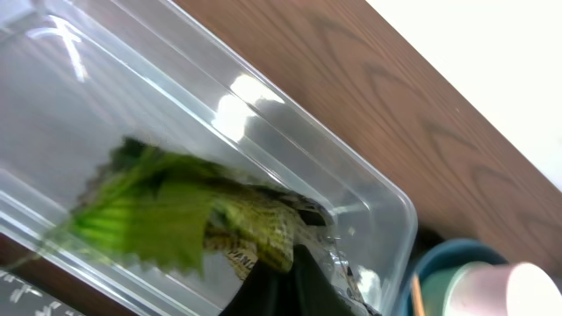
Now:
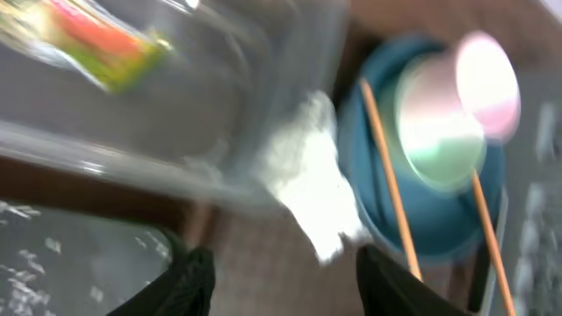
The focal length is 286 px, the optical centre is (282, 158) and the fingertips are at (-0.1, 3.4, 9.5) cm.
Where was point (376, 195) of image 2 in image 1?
out of view
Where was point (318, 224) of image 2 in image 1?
out of view
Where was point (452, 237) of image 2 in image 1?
out of view
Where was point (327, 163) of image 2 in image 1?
out of view
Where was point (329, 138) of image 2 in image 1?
out of view
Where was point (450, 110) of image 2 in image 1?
out of view
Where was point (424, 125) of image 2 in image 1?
out of view
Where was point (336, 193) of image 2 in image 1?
out of view
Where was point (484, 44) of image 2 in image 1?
[533, 268]
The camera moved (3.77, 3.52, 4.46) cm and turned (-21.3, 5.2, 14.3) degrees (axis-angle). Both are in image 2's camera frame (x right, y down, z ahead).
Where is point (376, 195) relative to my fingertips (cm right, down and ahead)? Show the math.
Match in image 1: out of view, so can't triangulate
Depth by eye ≈ 28.4 cm
Right of the camera = (x - centre x) * depth / focal length = (376 - 282) * 28.4 / 286 = 9.3 cm
Down from the camera = (y - centre y) * depth / focal length = (195 - 158) * 28.4 / 286 = 3.7 cm
Offset = (right, down, depth) - fingertips = (9.3, 3.7, 28.4) - (-0.1, 3.4, 9.5) = (9.4, 0.3, 18.9) cm
Between the fingers? no
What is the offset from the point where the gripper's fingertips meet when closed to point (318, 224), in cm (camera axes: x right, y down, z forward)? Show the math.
Match in image 1: out of view, so can't triangulate
Depth by eye ≈ 23.9 cm
Right of the camera = (x - centre x) * depth / focal length = (318 - 282) * 23.9 / 286 = 3.0 cm
Down from the camera = (y - centre y) * depth / focal length = (224 - 158) * 23.9 / 286 = 5.5 cm
Offset = (right, down, depth) - fingertips = (3.0, 5.5, 23.9) - (-0.1, 3.4, 9.5) = (3.1, 2.1, 14.4) cm
Between the fingers? no
